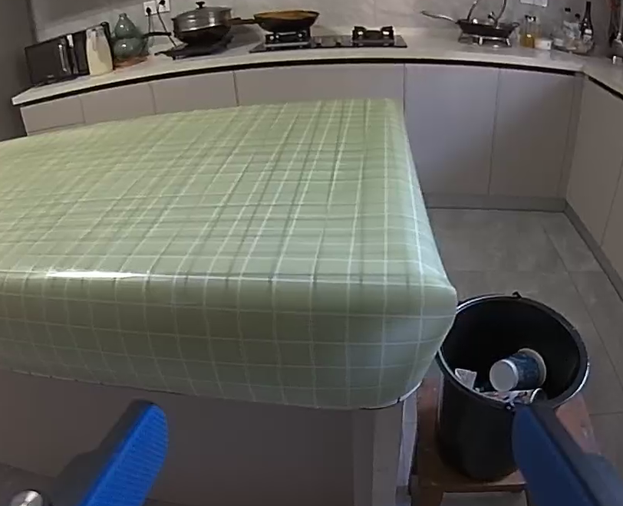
Q1. How far does the spot at pixel (244, 131) lie from the point of view of this shot?
A1. ~0.81 metres.

Q2. I want to know how far the spot at pixel (336, 13) is from the camera.
A2. ~2.29 metres.

Q3. What's the spatial distance between the spot at pixel (278, 303) and the spot at pixel (551, 119)?
A3. ~2.03 metres.

Q4. What's the depth to the spot at pixel (551, 119)?
A4. ~1.95 metres.

Q5. In the actual world, the spot at pixel (507, 153) is how far from the spot at pixel (551, 164)?
A5. ~0.24 metres.

Q6. Could you check which is nearer to the camera, the spot at pixel (551, 164) or the spot at pixel (278, 303)?
A6. The spot at pixel (278, 303).

Q7. How far from the spot at pixel (202, 162) is the spot at pixel (336, 13)?
A7. ~1.99 metres.

Q8. what depth is the spot at pixel (507, 153) at
A8. ~2.08 metres.

